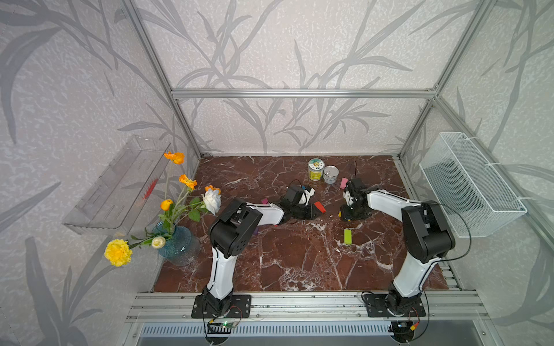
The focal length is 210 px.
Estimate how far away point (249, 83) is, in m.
0.947
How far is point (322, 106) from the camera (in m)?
1.041
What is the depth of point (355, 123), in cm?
112.3
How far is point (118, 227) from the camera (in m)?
0.548
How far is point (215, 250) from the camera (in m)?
0.561
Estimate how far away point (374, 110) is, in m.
1.061
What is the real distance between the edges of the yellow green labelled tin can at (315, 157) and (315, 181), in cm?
12.6
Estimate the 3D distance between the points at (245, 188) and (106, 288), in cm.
61.9
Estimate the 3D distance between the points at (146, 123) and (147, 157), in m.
0.134
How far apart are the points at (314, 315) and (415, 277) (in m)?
0.376
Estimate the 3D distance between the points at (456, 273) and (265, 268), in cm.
78.1
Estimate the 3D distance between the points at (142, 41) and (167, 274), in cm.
88.0
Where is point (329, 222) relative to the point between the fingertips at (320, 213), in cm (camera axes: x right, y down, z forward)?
4.2, 4.4, 2.0
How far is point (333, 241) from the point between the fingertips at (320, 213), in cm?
12.9
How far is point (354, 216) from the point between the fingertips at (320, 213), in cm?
15.0
